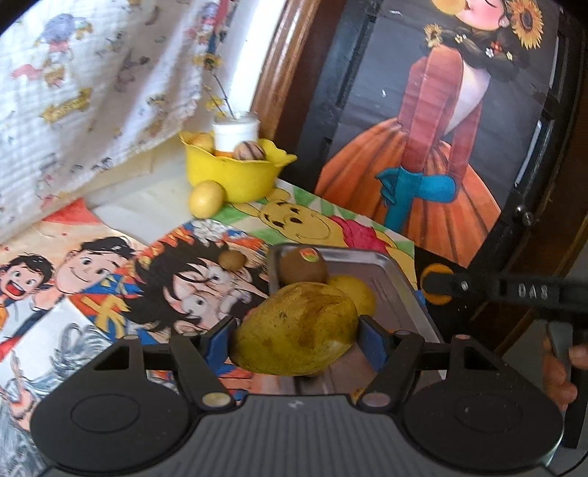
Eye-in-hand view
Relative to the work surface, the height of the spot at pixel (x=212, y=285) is 0.0 cm.
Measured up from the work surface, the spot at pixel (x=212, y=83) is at 20.1 cm.
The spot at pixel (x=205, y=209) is 1.8 cm above the work surface.
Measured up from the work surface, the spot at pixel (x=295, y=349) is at 11.6 cm.
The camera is 21.2 cm above the work surface.
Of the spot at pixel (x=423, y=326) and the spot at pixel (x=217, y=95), the spot at pixel (x=423, y=326) is lower.
